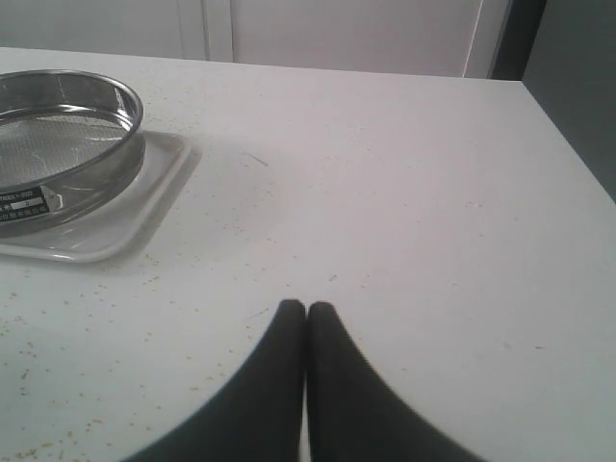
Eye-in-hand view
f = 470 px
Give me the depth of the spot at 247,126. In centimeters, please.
Somewhere near 53.6 centimeters.
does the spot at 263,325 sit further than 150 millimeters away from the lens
Yes
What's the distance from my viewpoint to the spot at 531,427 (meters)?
About 0.263 meters.
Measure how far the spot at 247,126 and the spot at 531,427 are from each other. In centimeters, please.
approx 39.6 centimeters
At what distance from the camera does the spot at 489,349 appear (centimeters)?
About 30.3 centimeters from the camera.
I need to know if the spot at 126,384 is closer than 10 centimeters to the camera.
No
